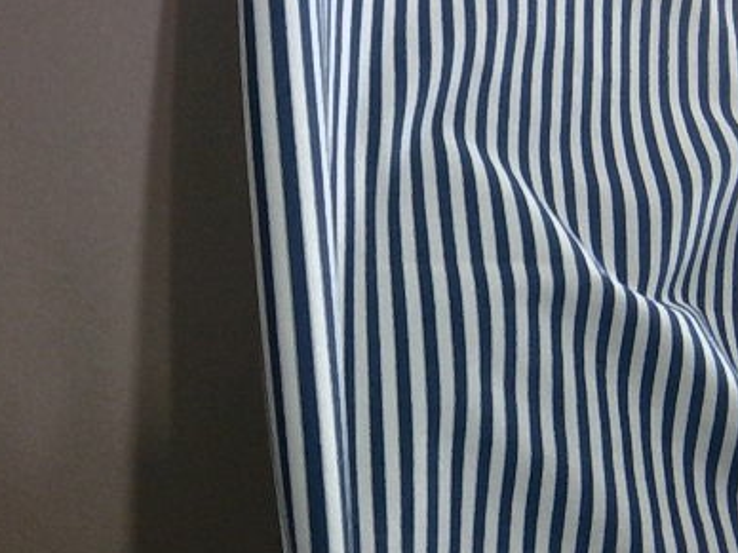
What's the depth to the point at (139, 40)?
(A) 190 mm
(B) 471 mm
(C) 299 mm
A
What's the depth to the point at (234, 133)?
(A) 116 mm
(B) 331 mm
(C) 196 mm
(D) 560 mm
C
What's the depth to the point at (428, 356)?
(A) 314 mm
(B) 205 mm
B
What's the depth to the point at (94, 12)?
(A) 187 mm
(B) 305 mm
A
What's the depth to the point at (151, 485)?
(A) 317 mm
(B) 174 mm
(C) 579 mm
B
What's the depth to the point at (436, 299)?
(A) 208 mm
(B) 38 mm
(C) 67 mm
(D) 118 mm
A
